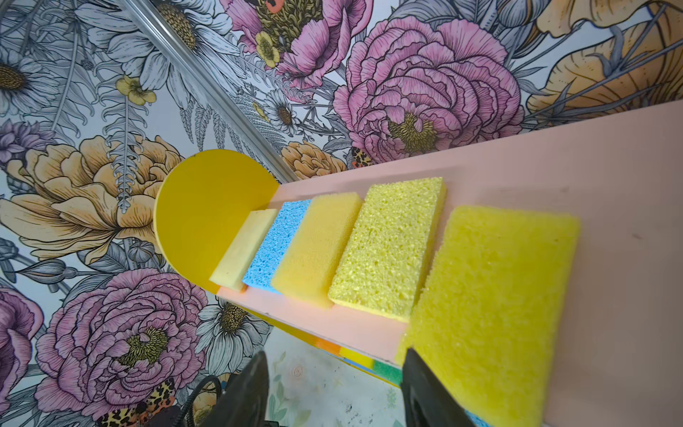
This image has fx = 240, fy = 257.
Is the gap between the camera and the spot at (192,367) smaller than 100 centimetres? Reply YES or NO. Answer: YES
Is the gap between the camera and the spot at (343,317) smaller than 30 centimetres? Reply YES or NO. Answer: YES
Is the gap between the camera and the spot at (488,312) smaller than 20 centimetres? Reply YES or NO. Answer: YES
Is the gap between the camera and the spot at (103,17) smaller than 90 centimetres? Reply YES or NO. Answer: YES
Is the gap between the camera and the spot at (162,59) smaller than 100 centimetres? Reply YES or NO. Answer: YES
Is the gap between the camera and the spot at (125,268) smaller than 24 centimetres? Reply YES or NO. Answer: NO
